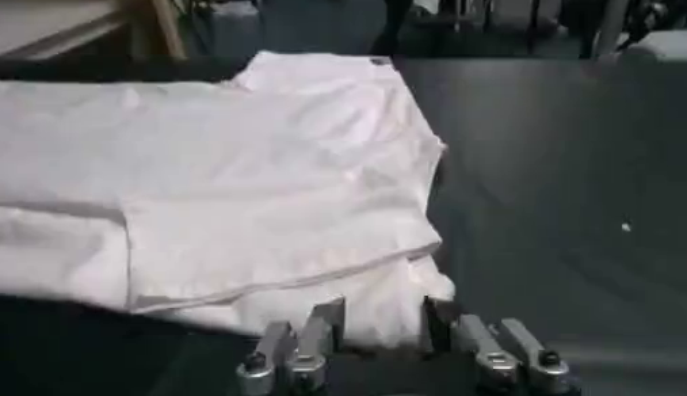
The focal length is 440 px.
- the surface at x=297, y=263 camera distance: 0.256 meters.
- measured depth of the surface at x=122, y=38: 1.209 meters.
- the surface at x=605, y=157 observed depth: 0.347 meters.
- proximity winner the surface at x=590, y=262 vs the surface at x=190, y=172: The surface at x=590, y=262.
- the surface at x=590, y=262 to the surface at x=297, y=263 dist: 0.173 meters.
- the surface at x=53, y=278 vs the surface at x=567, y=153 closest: The surface at x=53, y=278.
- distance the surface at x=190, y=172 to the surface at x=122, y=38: 1.052 meters.
